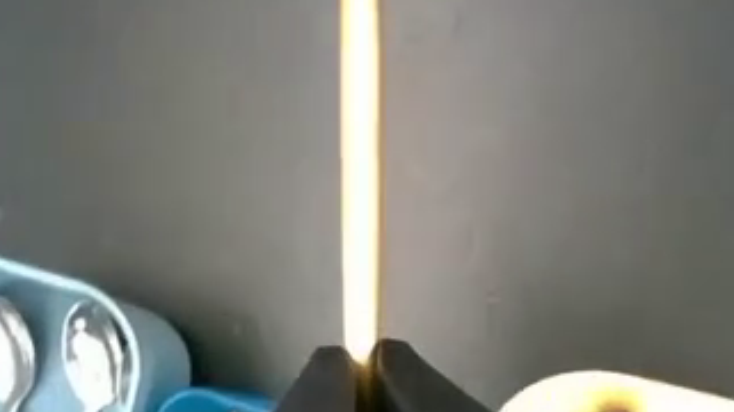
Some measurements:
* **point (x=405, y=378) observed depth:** 9.2 cm
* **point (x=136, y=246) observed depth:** 36.8 cm
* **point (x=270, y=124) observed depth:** 36.4 cm
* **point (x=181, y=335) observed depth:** 35.5 cm
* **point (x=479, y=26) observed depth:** 35.2 cm
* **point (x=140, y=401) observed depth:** 27.8 cm
